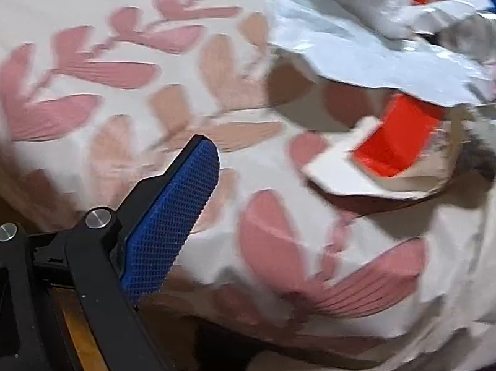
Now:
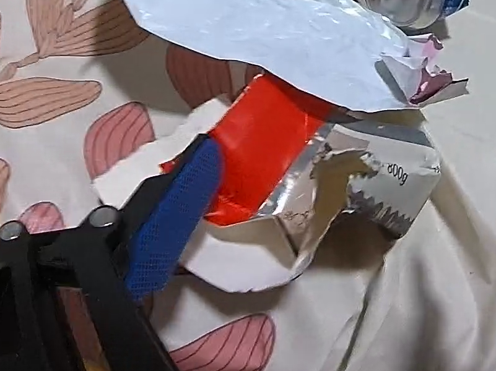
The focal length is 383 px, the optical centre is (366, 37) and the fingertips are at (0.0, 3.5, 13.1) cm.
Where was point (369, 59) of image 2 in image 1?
[460, 82]
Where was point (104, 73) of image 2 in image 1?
[280, 116]
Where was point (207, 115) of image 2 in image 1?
[368, 125]
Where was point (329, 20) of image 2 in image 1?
[429, 62]
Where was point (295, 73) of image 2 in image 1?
[419, 91]
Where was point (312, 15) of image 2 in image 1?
[418, 60]
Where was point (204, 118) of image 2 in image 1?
[366, 126]
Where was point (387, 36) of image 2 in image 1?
[469, 67]
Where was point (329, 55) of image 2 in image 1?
[436, 82]
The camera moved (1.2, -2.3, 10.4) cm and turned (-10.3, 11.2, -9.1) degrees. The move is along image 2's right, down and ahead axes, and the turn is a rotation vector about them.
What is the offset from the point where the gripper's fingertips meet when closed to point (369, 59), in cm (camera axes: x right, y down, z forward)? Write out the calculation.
Same point in image 1: (460, 82)
Lens distortion: small
Corrected for the turn = (460, 82) rotated by (10.3, -11.2, 9.1) degrees = (380, 21)
Parallax in y = 21 − 59 = -38 px
Pixels from centre = 21 − 37 = -16 px
Depth = (focal length × move down − pixels from centre × move ahead) ÷ parallax = (383 × (-2.3) − (-16) × 10.4) ÷ (-38) = (-880.9 − (-166.4)) ÷ (-38) = -714.5 ÷ (-38) = 18.8 cm
Right of the camera = (x − centre x) × depth ÷ focal length = (369 − 366) × 18.8 ÷ 383 = 0.1 cm
Down from the camera = (y − centre y) × depth ÷ focal length = (59 − 37) × 18.8 ÷ 383 = 1.1 cm
From the fingertips = (right, down, depth) − fingertips = (0.1, 1.1, 18.8) − (0.0, 3.5, 13.1) = (0.1, -2.4, 5.7) cm
If I closed now, would that point be between the fingertips? no
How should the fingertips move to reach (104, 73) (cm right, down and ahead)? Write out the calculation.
Same point in image 1: (280, 116)
Lens distortion: too large to triangulate
Depth ≈ 16.1 cm
Right of the camera ≈ -13.4 cm
Down from the camera ≈ 1.8 cm
From the fingertips = (right, down, depth) − fingertips = (-13.4, 1.8, 16.1) − (0.0, 3.5, 13.1) = (-13.4, -1.7, 3.0) cm
If I closed now, would that point be between the fingertips? no
